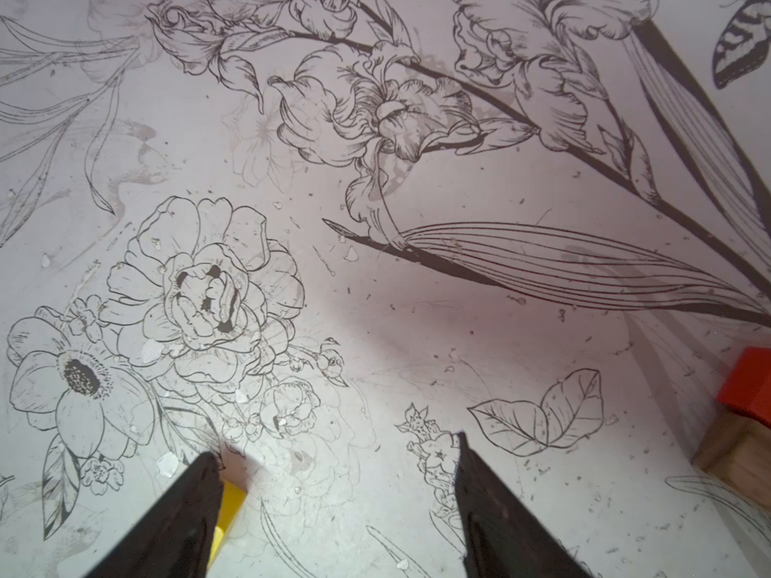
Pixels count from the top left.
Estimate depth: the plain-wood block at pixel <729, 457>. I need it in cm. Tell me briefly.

Close to 15.1 cm.

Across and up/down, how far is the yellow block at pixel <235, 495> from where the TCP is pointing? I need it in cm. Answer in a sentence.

The offset is 5.2 cm left and 8.2 cm down.

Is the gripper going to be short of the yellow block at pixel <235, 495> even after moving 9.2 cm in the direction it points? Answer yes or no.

No.

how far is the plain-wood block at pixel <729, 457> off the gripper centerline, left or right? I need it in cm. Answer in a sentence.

It comes to 17.4 cm right.

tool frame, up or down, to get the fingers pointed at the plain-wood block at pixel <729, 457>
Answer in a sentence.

In the gripper's frame, the vertical direction toward the plain-wood block at pixel <729, 457> is down.

